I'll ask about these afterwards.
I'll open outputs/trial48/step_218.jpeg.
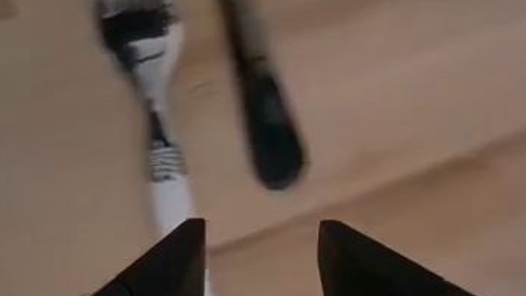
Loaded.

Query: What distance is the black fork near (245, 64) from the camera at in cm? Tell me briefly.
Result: Approximately 15.9 cm.
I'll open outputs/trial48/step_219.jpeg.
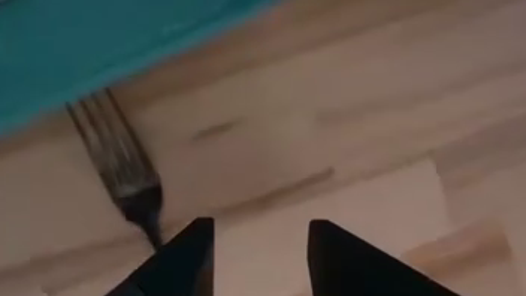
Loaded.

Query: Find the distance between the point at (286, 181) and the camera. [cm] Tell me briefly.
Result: 24.1 cm, roughly.
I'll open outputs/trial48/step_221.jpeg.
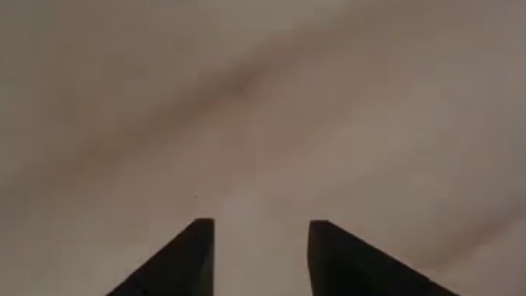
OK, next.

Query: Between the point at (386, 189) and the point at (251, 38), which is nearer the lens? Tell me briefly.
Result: Closer: the point at (251, 38)
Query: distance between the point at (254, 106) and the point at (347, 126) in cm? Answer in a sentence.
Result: The distance is about 4.1 cm.
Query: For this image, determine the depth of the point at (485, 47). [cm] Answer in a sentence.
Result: The point at (485, 47) sits about 20.8 cm away.
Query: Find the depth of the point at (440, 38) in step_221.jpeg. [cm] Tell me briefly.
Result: Roughly 19.6 cm from the viewpoint.
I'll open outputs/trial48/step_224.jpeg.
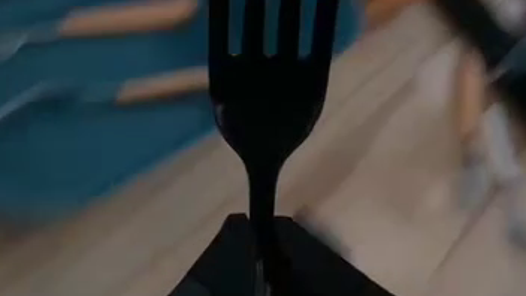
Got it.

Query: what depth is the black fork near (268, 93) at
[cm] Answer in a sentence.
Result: It's 10.1 cm away.
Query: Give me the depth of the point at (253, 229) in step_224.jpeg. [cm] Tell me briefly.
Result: About 9.7 cm from the camera.
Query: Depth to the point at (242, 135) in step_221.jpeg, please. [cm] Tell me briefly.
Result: 17.4 cm.
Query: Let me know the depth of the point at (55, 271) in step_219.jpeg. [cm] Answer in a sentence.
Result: That's 22.1 cm.
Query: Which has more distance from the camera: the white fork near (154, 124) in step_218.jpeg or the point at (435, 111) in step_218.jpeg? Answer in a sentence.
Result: The more distant is the point at (435, 111) in step_218.jpeg.
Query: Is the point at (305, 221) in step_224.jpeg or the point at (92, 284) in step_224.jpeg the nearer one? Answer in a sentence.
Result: The point at (92, 284) in step_224.jpeg is in front.
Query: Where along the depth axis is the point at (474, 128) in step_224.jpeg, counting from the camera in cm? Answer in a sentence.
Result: The point at (474, 128) in step_224.jpeg sits about 53.0 cm away.
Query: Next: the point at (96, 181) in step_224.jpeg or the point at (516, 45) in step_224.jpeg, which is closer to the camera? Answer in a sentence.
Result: That's the point at (96, 181) in step_224.jpeg.
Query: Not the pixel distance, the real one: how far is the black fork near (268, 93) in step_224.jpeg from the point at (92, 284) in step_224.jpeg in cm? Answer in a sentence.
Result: The distance is about 23.4 cm.
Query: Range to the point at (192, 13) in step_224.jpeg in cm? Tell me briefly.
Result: Looks like 39.5 cm.
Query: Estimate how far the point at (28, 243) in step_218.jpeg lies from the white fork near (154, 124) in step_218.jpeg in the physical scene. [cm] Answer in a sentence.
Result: I get 5.5 cm.
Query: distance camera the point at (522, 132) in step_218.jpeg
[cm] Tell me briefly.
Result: Roughly 21.6 cm from the viewpoint.
